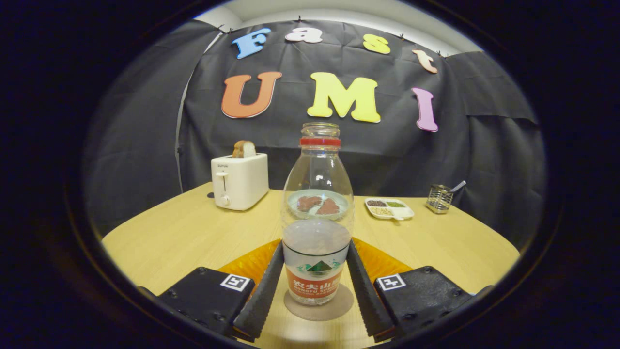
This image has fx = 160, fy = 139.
Going straight from the bread slice @ [243, 149] to the bottle @ [317, 213] covers 0.438 m.
Measured from the camera, the closer of the tabletop @ [184, 232] and the spot at [362, 263] is the spot at [362, 263].
From the lens, the toaster @ [240, 180] is about 0.396 m away.
